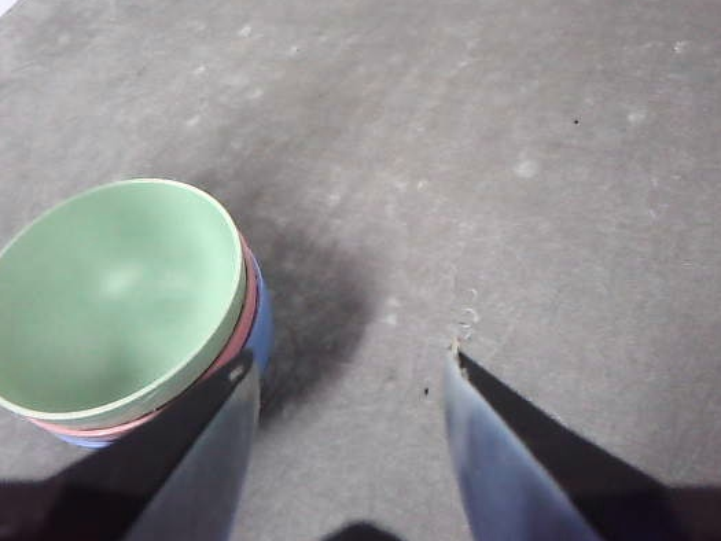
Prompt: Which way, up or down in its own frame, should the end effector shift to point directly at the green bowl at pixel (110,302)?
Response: Move the gripper down.

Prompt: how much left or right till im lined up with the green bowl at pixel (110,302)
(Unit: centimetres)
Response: I'd say 16.0 cm left.

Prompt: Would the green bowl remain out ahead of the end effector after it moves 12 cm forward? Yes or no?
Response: yes

